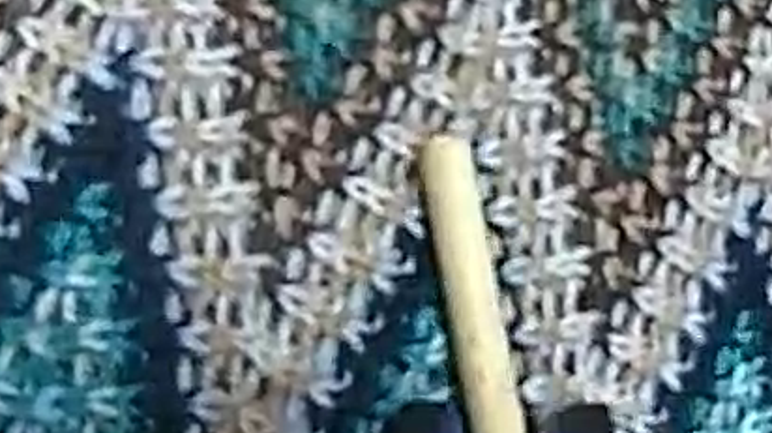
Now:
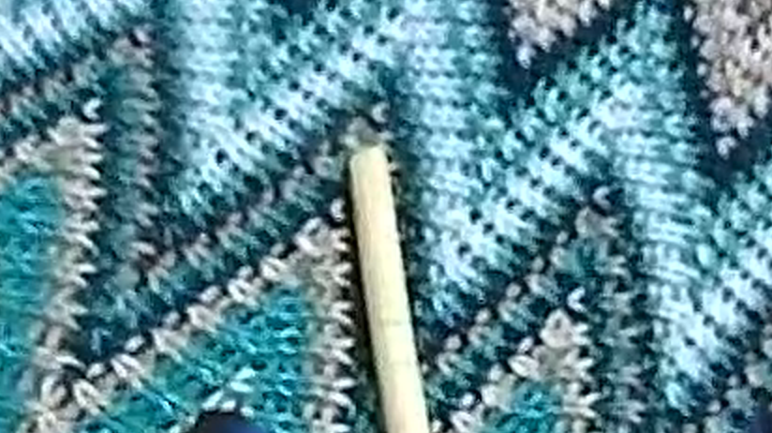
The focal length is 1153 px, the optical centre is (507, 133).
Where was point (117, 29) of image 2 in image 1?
out of view
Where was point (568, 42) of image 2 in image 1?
out of view
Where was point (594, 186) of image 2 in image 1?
out of view
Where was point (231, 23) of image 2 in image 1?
out of view
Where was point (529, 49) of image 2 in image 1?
out of view
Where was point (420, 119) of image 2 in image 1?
out of view
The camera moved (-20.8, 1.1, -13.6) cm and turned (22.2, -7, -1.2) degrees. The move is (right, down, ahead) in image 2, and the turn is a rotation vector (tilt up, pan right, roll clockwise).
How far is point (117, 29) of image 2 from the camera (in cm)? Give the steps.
Same point in image 1: out of view, so can't triangulate
Depth ≈ 17.4 cm
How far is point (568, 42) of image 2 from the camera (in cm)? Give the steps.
Same point in image 1: out of view, so can't triangulate
Depth ≈ 20.3 cm
